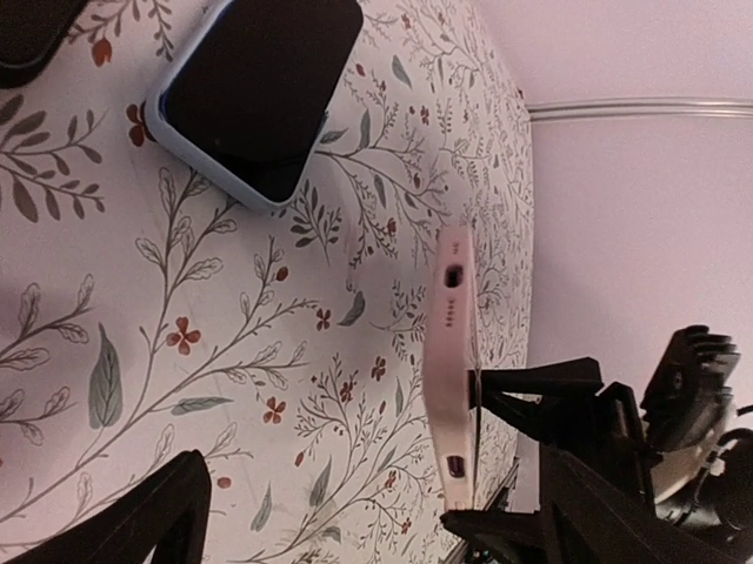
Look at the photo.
The off-center distance of the phone near (x=239, y=105) from the gripper centerline is 0.052 m to the left.
The remaining forward travel before the fingers are even with the phone near (x=239, y=105) is 0.092 m.
In the gripper's camera frame, the direction toward the phone near (x=239, y=105) is up.
